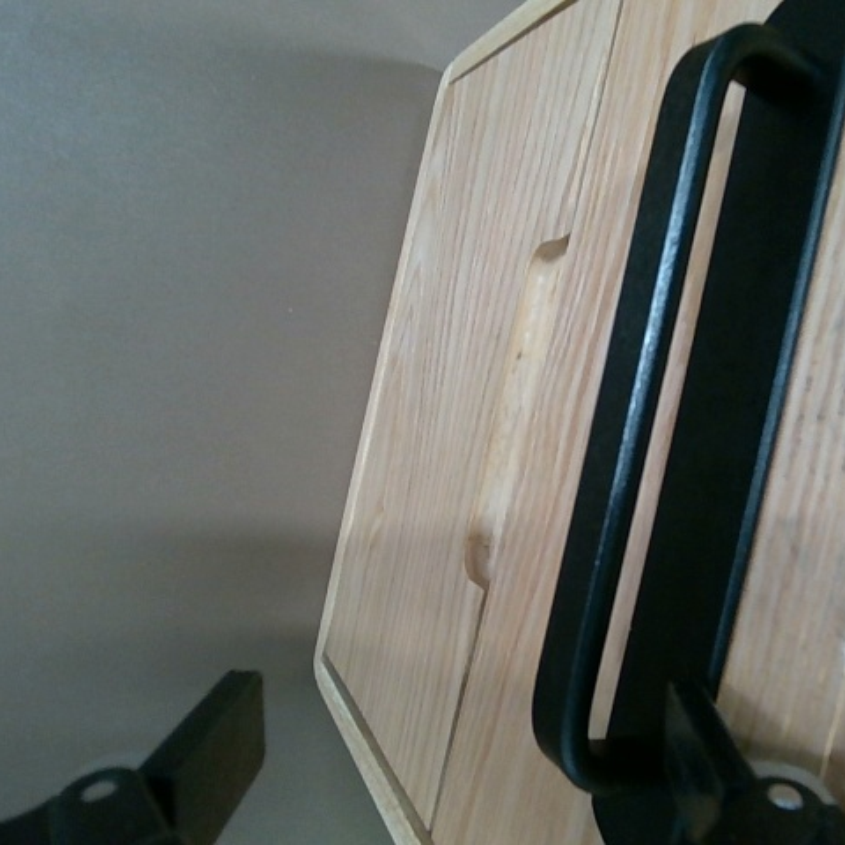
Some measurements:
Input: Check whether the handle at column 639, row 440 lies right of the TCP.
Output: yes
